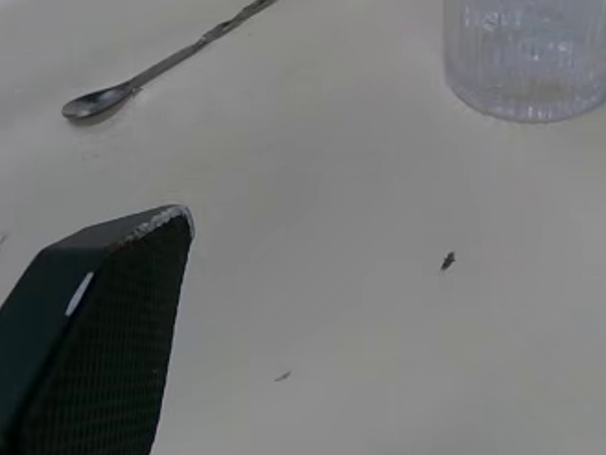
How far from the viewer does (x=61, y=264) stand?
0.249 feet

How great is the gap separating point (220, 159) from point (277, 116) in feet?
0.097

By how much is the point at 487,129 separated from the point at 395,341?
0.098m

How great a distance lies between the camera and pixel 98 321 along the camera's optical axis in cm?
7.4

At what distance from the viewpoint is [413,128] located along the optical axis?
0.271 m

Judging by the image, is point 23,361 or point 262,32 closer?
point 23,361

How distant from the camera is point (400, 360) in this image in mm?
208

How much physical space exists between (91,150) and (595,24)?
191mm

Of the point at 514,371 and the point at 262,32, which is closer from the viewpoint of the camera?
the point at 514,371

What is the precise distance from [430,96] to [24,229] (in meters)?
0.157

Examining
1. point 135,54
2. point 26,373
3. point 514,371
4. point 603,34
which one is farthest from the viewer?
point 135,54

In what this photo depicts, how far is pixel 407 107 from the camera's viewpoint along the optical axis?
0.912 ft

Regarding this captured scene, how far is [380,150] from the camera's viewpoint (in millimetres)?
265

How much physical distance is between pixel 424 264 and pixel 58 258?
165mm

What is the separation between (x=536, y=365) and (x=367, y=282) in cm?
5.7

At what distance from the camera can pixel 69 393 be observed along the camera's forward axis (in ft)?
0.223

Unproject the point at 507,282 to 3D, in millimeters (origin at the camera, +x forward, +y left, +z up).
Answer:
(219, -63, -17)

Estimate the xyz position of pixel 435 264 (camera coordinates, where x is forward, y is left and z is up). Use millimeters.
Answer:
(228, -42, -11)

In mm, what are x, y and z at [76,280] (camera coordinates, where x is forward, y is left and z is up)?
(73, 22, -5)

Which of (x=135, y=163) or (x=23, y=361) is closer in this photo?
(x=23, y=361)

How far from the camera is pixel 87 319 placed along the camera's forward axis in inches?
2.80

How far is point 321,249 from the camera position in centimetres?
23.8

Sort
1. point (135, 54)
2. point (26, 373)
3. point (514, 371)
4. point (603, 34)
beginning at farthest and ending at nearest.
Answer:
1. point (135, 54)
2. point (603, 34)
3. point (514, 371)
4. point (26, 373)
